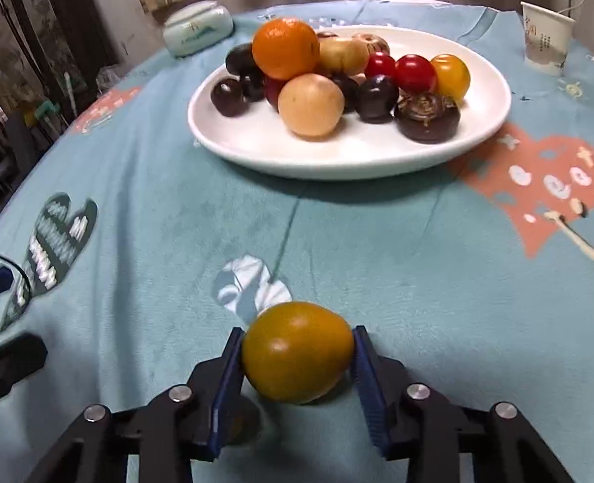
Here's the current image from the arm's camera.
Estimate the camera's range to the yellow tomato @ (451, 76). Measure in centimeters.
Looks like 17.7 cm.
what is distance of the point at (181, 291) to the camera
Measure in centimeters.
It's about 15.9 cm away.
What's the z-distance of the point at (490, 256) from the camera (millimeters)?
It's roughly 127 mm from the lens.
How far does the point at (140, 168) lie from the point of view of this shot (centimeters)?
The camera is 24.5 cm from the point at (140, 168).
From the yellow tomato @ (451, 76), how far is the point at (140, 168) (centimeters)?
26.9 cm
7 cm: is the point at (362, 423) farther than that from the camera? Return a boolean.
true
